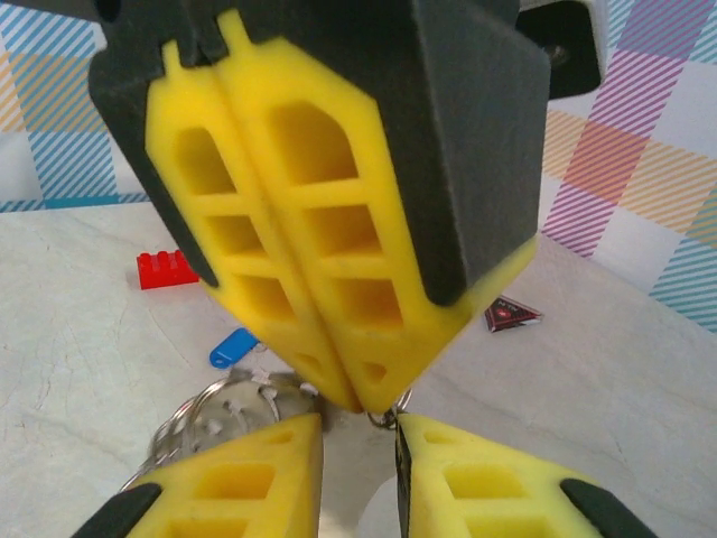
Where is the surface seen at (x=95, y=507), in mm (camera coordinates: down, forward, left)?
(132, 242, 143)

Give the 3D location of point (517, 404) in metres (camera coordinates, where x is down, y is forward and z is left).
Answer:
(0.107, 0.352, -0.131)

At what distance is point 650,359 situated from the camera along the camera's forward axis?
0.425 m

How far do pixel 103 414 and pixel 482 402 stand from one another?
276 millimetres

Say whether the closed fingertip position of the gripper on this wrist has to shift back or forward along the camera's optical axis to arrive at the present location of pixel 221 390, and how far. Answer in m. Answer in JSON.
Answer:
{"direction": "forward", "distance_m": 0.018}

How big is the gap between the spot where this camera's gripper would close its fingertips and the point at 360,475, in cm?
20.7

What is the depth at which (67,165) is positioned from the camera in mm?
561

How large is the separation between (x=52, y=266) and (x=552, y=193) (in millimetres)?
641

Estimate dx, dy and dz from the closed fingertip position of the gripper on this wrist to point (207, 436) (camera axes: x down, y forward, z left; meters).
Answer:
(0.006, 0.014, 0.037)

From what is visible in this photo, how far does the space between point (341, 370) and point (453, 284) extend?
30mm

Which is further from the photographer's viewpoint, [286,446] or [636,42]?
[636,42]

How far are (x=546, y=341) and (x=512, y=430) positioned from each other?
133 mm

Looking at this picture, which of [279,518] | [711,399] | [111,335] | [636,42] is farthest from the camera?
[636,42]

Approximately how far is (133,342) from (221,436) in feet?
0.942

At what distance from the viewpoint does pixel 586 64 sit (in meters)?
0.118

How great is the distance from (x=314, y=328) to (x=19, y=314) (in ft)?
1.326

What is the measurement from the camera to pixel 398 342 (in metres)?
0.060

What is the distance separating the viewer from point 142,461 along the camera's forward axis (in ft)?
0.883

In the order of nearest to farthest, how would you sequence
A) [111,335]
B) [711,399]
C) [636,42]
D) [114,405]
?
[114,405] < [111,335] < [711,399] < [636,42]

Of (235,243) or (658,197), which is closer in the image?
(235,243)

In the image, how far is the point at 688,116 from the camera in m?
0.491

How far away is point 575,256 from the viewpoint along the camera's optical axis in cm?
60.6

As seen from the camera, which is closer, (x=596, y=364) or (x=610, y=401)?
(x=610, y=401)

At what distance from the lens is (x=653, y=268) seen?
1.781ft

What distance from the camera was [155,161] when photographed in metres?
0.062

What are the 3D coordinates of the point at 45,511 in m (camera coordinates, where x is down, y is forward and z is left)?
(0.131, 0.237, 0.167)

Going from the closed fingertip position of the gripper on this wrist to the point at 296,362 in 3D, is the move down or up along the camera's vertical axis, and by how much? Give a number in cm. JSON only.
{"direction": "up", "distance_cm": 1.9}
